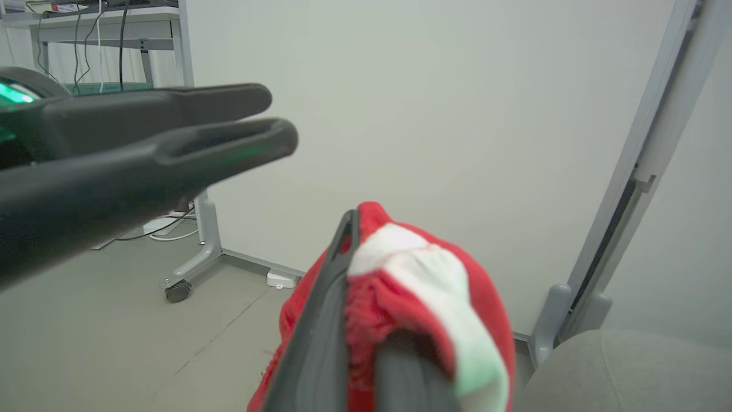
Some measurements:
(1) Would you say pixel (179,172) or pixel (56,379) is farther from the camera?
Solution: pixel (56,379)
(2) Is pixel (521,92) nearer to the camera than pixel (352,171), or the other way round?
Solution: pixel (521,92)
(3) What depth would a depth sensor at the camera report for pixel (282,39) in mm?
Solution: 607
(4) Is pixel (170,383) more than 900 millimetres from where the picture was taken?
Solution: no
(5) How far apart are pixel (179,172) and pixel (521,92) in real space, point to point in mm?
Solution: 576
